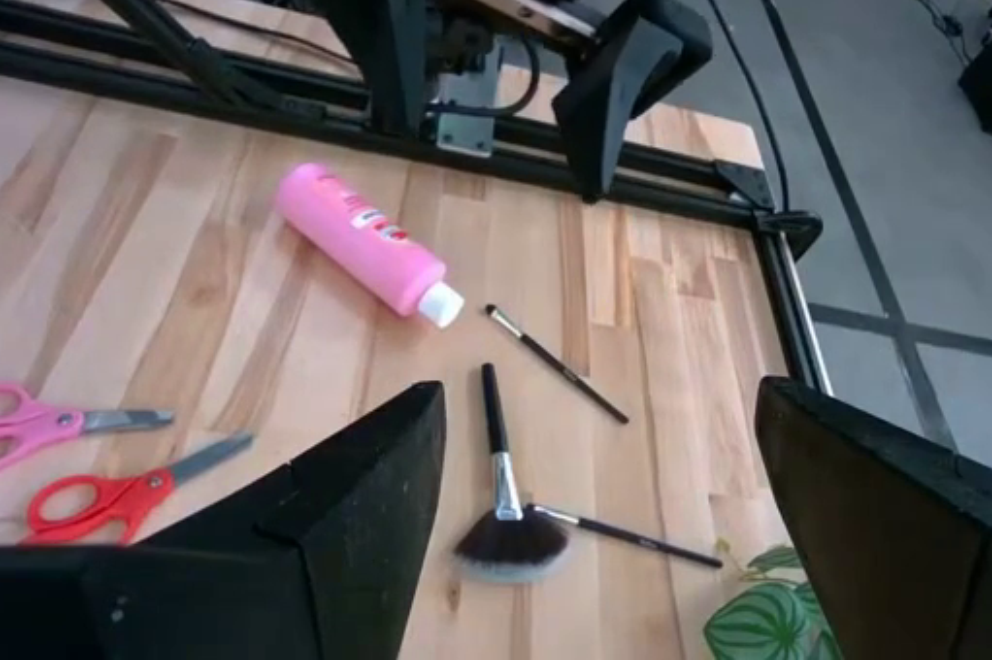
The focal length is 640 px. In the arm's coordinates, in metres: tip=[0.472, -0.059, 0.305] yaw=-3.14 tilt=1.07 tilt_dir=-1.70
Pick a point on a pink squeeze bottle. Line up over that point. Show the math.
Pink squeeze bottle: at (393, 264)
Where the gripper would land: below the picture
Offset right in the picture: about -0.069 m
Offset up in the picture: about 0.256 m
Picture right, in the arm's axes = (cos(yaw), sin(yaw)) = (cos(-3.14), sin(-3.14)) = (-1.000, -0.002)
Picture up, in the arm's axes = (-sin(yaw), cos(yaw)) = (0.002, -1.000)
Move = offset right * picture right + offset up * picture up = -0.069 * (-1.000, -0.002) + 0.256 * (0.002, -1.000) = (0.070, -0.256) m
Goal = tip + move = (0.472, -0.059) + (0.070, -0.256) = (0.542, -0.315) m
Length of the move = sqrt(0.070^2 + (-0.256)^2) = 0.265 m
Already lined up (within 0.02 m)? 0.265 >= 0.02, so no
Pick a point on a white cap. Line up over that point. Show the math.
White cap: at (439, 303)
Where the gripper would land: below the picture
Offset right in the picture: about -0.032 m
Offset up in the picture: about 0.237 m
Picture right, in the arm's axes = (cos(yaw), sin(yaw)) = (cos(-3.14), sin(-3.14)) = (-1.000, -0.002)
Picture up, in the arm's axes = (-sin(yaw), cos(yaw)) = (0.002, -1.000)
Move = offset right * picture right + offset up * picture up = -0.032 * (-1.000, -0.002) + 0.237 * (0.002, -1.000) = (0.032, -0.237) m
Goal = tip + move = (0.472, -0.059) + (0.032, -0.237) = (0.504, -0.296) m
Length of the move = sqrt(0.032^2 + (-0.237)^2) = 0.239 m
Already lined up (within 0.02 m)? 0.239 >= 0.02, so no
